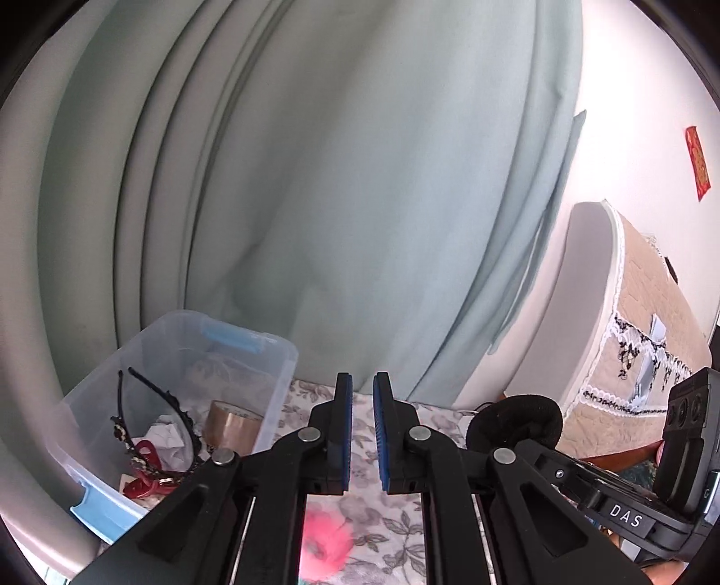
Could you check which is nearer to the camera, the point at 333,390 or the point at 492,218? The point at 492,218.
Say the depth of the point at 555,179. 36.6 centimeters.
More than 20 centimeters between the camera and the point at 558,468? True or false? False.
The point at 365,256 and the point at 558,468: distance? 38.9 centimeters.
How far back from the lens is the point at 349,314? 48.7 centimeters.
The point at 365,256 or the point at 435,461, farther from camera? The point at 365,256.
